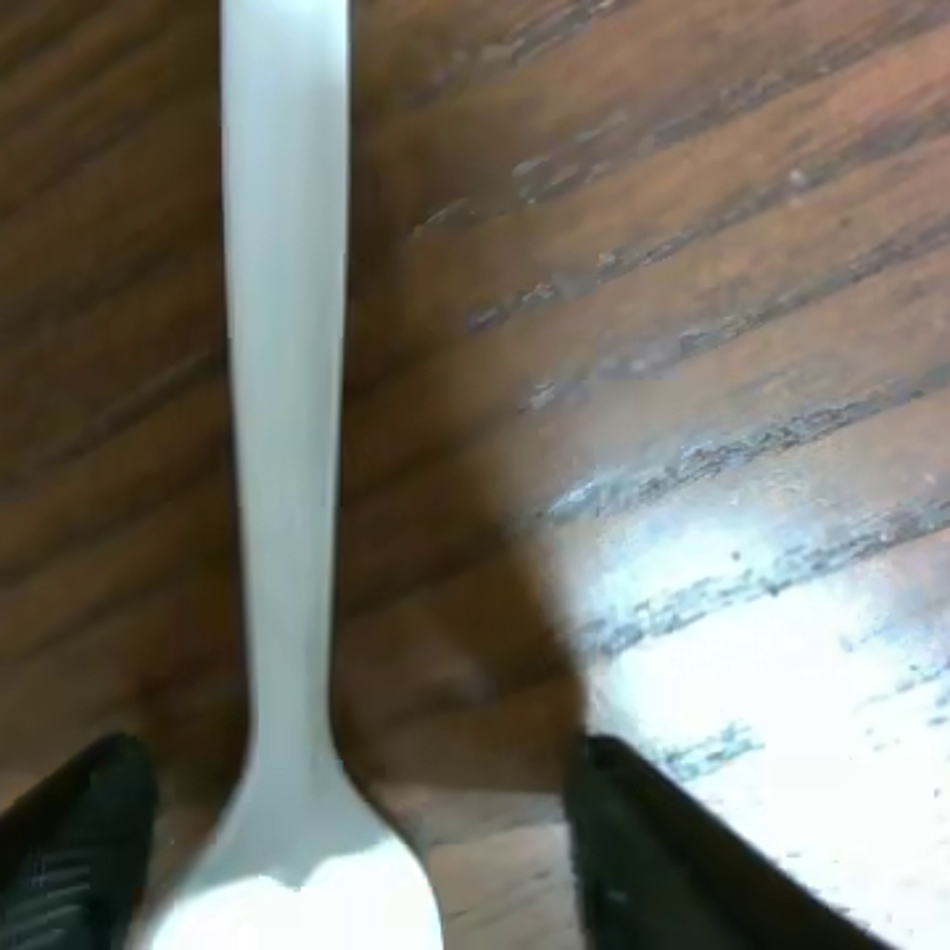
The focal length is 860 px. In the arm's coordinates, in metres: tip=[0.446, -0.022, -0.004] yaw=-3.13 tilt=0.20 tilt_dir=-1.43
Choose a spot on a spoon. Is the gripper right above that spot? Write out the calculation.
Spoon: at (304, 880)
Going straight down, the gripper lands at: (341, 772)
Error right in the image ≈ -0.004 m
Error up in the image ≈ -0.014 m
Image right, in the arm's axes = (cos(yaw), sin(yaw)) = (cos(-3.13), sin(-3.13)) = (-1.000, -0.012)
Image up, in the arm's axes = (-sin(yaw), cos(yaw)) = (0.012, -1.000)
Move = error right * image right + error up * image up = -0.004 * (-1.000, -0.012) + (-0.014) * (0.012, -1.000) = (0.004, 0.014) m
Goal = tip + move = (0.446, -0.022) + (0.004, 0.014) = (0.450, -0.008) m
Length of the move = sqrt(0.004^2 + 0.014^2) = 0.015 m
Lined up (within 0.02 m)? 0.015 < 0.02, so yes
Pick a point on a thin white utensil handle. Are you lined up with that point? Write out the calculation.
Thin white utensil handle: at (270, 302)
Going straight down, the gripper lands at: (341, 772)
Error right in the image ≈ -0.007 m
Error up in the image ≈ 0.052 m
Image right, in the arm's axes = (cos(yaw), sin(yaw)) = (cos(-3.13), sin(-3.13)) = (-1.000, -0.012)
Image up, in the arm's axes = (-sin(yaw), cos(yaw)) = (0.012, -1.000)
Move = error right * image right + error up * image up = -0.007 * (-1.000, -0.012) + 0.052 * (0.012, -1.000) = (0.008, -0.052) m
Goal = tip + move = (0.446, -0.022) + (0.008, -0.052) = (0.454, -0.074) m
Length of the move = sqrt(0.008^2 + (-0.052)^2) = 0.053 m
Lined up (within 0.02 m)? 0.053 >= 0.02, so no
